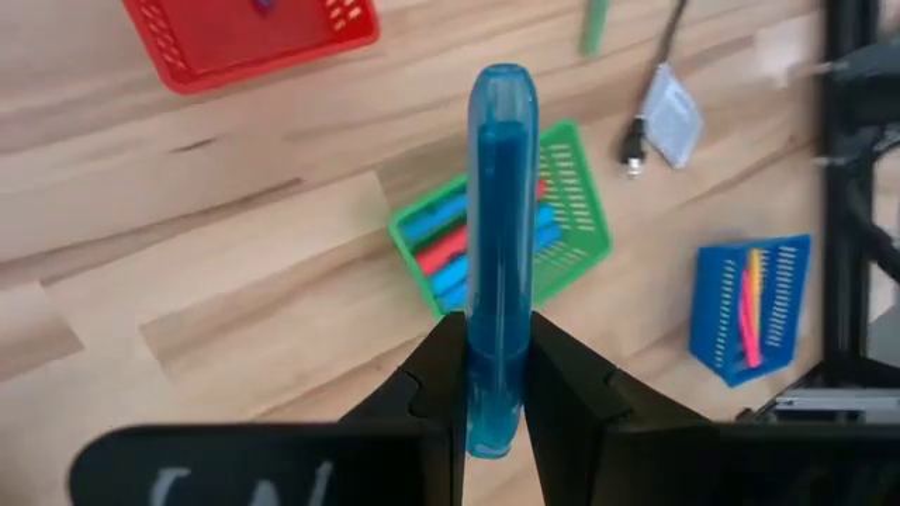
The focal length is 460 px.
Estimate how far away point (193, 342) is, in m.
0.295
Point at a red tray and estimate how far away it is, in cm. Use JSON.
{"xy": [217, 41], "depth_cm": 26.3}
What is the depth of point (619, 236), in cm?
43.6
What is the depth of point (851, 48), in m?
0.502
